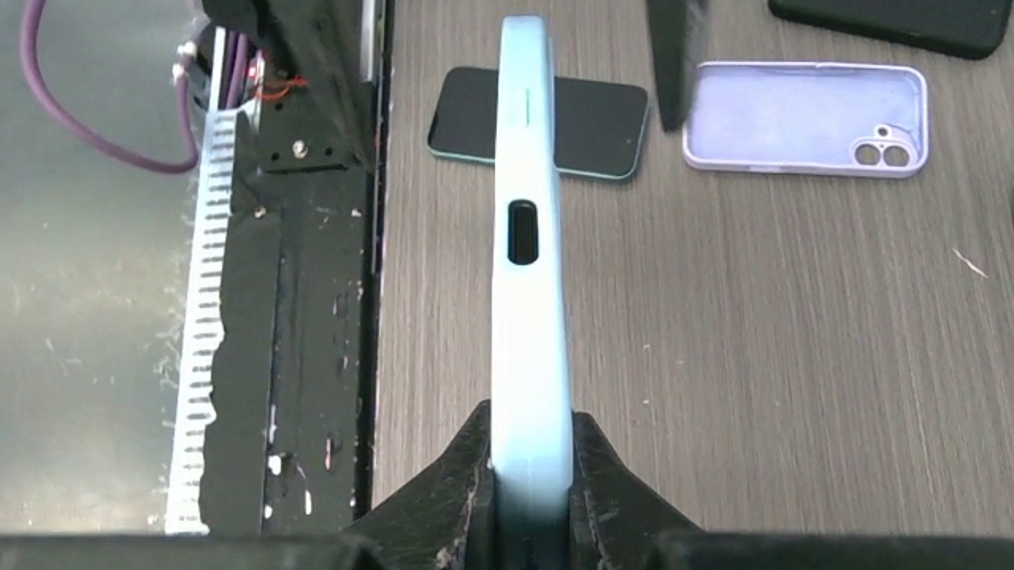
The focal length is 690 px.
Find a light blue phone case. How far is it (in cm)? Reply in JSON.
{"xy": [529, 348], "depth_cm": 11.1}
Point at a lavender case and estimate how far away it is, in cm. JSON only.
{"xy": [786, 118], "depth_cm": 44.9}
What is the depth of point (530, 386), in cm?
10.8
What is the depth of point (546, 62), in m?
0.161
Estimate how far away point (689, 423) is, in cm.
41.7
